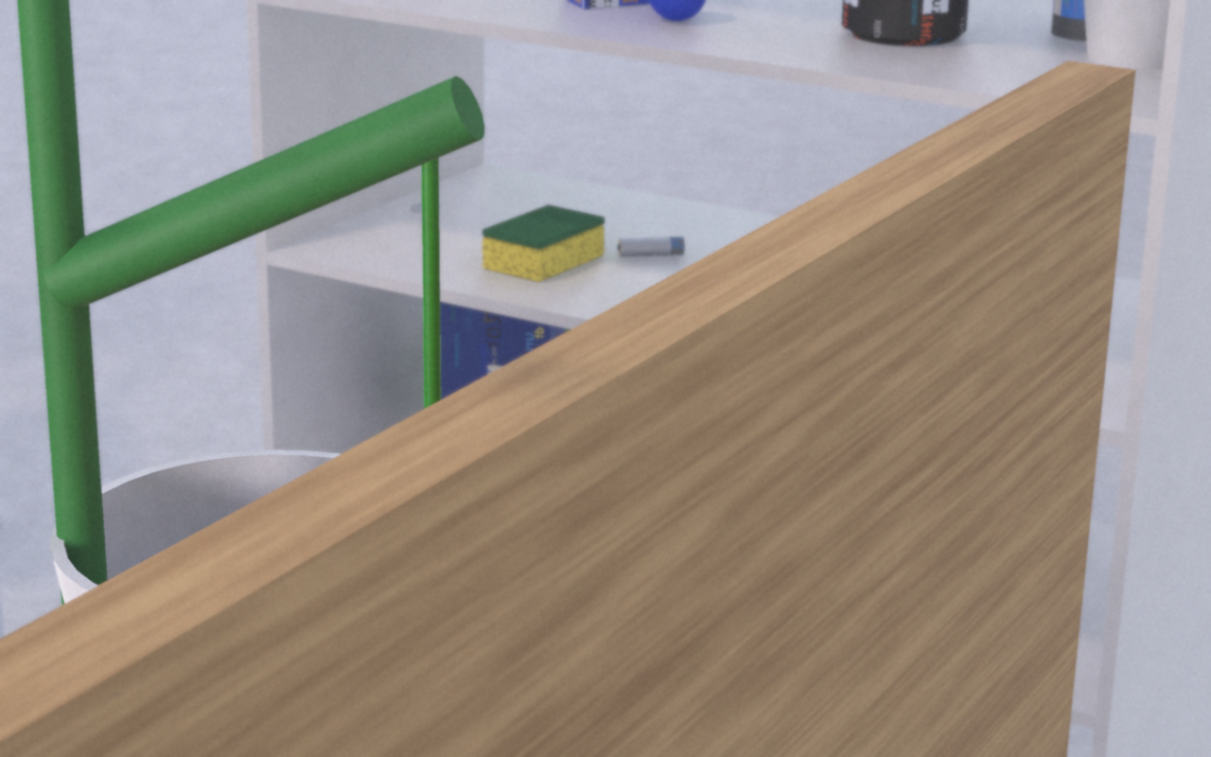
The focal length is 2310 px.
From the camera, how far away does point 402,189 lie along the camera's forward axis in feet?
6.293

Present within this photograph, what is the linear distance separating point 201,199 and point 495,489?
12.5 centimetres

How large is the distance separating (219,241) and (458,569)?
12.9 centimetres

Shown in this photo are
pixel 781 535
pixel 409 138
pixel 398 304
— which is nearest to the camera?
pixel 409 138

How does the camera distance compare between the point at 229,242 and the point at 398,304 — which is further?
the point at 398,304

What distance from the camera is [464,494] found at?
1.234ft

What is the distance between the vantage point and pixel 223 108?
15.334 ft

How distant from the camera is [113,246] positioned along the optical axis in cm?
48.3

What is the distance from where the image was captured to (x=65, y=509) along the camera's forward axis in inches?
20.03

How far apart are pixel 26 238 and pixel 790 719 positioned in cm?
347.8

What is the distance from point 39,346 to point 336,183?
2985 millimetres

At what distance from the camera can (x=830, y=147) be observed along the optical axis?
4471mm

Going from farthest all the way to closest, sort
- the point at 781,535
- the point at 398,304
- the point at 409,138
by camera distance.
the point at 398,304, the point at 781,535, the point at 409,138

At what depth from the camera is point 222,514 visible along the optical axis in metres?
0.560

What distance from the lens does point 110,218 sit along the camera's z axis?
3.953 m

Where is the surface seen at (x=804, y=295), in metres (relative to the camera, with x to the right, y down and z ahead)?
(0.041, -0.017, 0.480)

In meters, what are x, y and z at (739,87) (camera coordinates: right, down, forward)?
(0.285, -0.619, 4.915)

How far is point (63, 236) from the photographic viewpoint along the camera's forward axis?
0.487 m

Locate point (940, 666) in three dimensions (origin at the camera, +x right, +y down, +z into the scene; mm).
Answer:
(88, 75, 603)

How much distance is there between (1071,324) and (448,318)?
123.1 centimetres

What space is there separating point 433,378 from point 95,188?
147.79 inches
